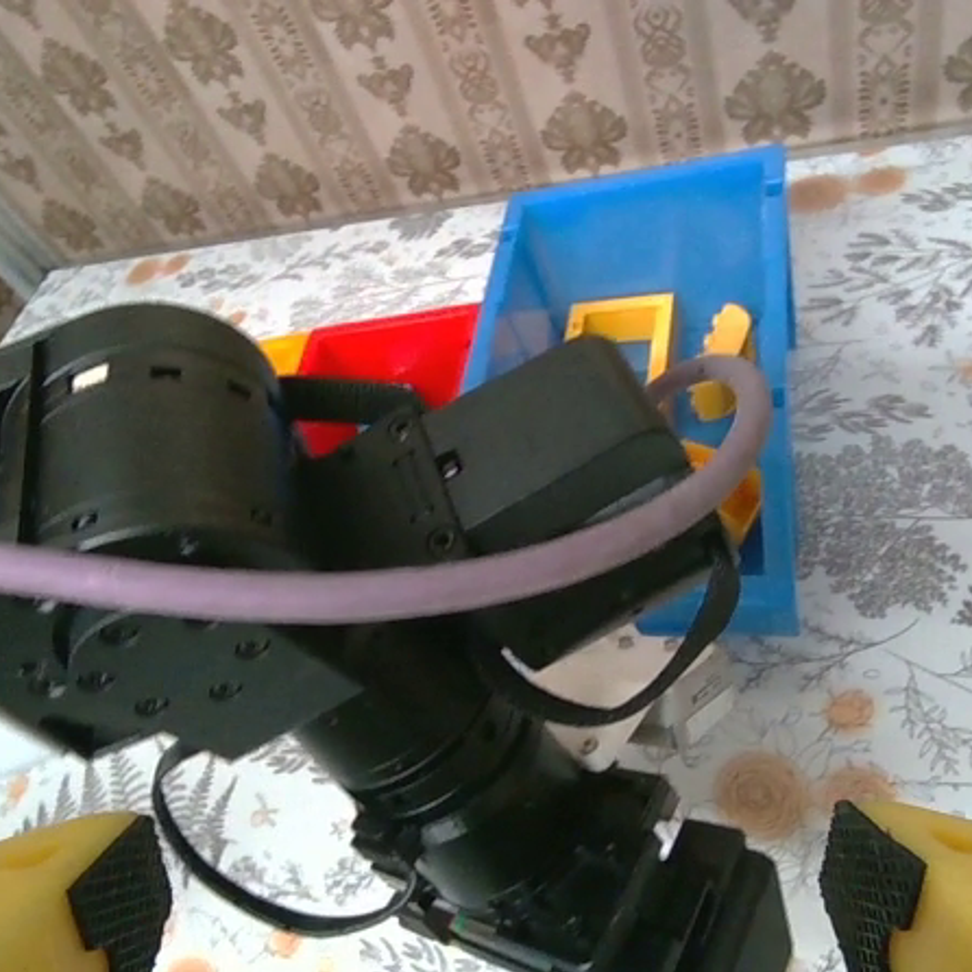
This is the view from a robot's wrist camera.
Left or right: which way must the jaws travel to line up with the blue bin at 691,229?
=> right
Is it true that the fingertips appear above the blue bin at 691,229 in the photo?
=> no
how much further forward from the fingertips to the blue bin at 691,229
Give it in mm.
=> 431
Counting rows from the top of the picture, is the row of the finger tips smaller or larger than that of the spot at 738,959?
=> smaller
